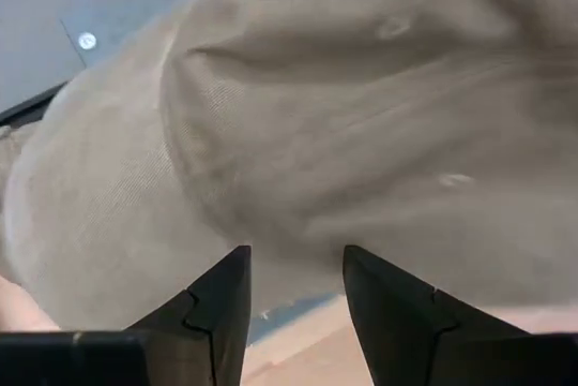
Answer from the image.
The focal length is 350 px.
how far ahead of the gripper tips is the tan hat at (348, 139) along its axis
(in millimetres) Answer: 25 mm
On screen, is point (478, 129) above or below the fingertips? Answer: above
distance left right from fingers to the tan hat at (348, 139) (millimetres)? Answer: 19 mm right
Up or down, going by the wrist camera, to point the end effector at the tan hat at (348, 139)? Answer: up
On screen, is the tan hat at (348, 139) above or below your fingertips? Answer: above
